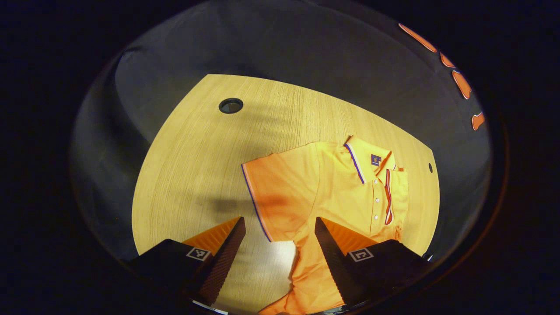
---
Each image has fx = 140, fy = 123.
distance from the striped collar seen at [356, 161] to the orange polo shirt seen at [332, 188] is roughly 9.5 centimetres
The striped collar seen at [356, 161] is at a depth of 27.6 centimetres.
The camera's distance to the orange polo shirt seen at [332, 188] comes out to 24.9 centimetres.
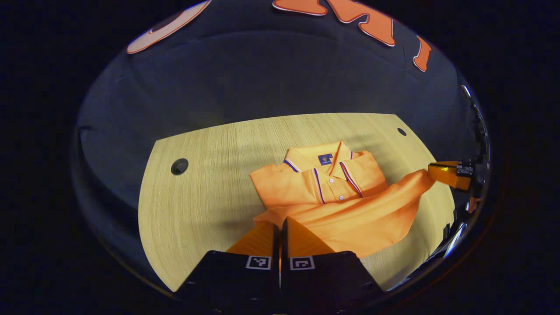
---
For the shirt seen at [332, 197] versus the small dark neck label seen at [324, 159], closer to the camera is the shirt.
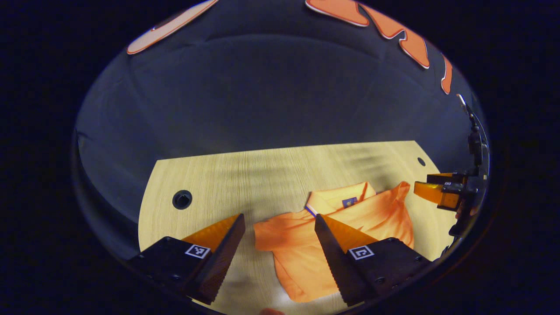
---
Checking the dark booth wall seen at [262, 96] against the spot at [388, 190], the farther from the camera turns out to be the spot at [388, 190].
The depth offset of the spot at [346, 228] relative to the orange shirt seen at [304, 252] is -9.2 centimetres.
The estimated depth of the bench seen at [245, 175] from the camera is 31.3 centimetres.
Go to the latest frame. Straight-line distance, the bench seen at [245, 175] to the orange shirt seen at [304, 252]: 22.5 centimetres.
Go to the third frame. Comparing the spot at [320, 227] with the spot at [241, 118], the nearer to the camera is the spot at [320, 227].
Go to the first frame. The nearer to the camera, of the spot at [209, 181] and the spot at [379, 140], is the spot at [209, 181].
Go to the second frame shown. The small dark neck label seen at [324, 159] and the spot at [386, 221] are 23.1 centimetres apart.
